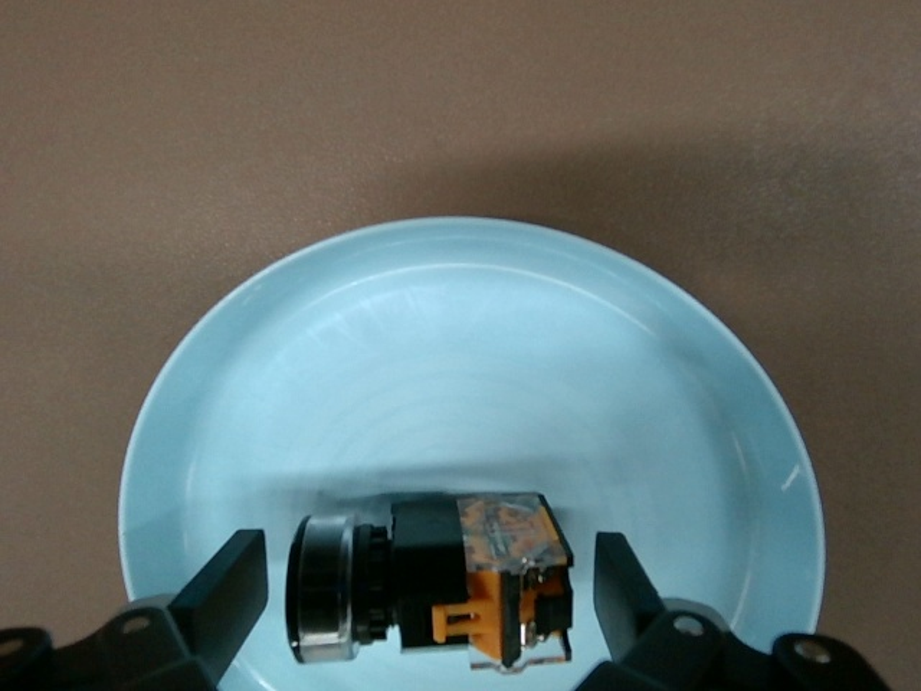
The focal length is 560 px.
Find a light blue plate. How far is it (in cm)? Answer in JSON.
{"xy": [429, 353], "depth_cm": 14.7}
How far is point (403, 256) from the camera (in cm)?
13.7
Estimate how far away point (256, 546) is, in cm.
14.4
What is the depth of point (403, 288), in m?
0.143
